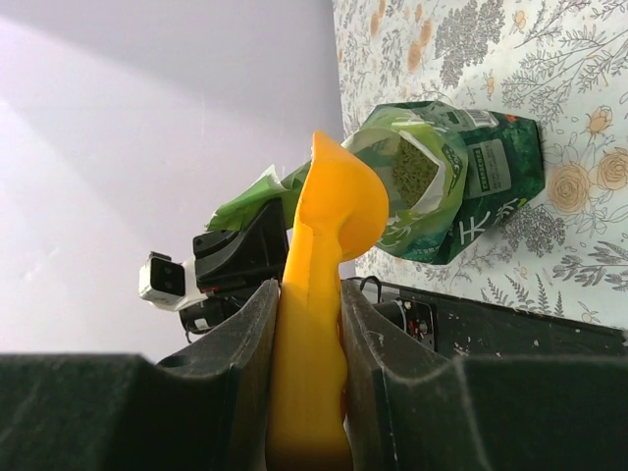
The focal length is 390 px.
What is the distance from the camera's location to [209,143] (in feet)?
3.010

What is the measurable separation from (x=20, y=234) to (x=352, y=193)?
91.2cm

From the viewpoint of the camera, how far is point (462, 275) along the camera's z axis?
46.9 centimetres

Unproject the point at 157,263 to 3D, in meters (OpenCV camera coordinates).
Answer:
(-0.166, 0.025, 0.407)

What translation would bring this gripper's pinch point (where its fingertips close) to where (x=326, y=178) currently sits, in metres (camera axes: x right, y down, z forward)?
(0.007, -0.050, 0.044)

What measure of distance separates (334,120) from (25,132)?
70.0 cm

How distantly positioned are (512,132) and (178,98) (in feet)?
2.620

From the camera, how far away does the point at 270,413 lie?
0.331ft

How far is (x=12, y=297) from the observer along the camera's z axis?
0.819 m

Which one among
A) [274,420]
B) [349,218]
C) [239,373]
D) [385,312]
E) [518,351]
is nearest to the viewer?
[239,373]

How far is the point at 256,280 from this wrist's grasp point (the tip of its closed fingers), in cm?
27.0

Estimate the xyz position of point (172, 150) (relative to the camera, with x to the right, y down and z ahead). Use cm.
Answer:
(-33.3, -20.9, 89.9)

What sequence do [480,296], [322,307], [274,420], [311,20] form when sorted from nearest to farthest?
[274,420] → [322,307] → [480,296] → [311,20]

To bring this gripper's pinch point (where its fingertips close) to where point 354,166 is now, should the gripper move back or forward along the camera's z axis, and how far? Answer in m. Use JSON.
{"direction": "forward", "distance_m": 0.052}

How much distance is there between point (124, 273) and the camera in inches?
34.26

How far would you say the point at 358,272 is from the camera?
0.895 metres

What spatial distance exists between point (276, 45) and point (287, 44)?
1.18 inches

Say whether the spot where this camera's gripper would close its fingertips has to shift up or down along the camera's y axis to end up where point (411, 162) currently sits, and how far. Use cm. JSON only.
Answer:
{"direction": "up", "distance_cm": 7.8}

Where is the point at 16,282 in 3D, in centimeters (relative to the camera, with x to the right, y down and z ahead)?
(-64.3, 9.1, 82.2)

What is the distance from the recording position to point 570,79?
299 millimetres

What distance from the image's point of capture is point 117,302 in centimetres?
86.4

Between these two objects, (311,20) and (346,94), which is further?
(311,20)

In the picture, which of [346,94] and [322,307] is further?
[346,94]

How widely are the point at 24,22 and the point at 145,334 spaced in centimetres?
73.0

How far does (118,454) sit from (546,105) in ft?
1.262

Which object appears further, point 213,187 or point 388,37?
point 213,187

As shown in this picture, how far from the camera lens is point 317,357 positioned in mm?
115
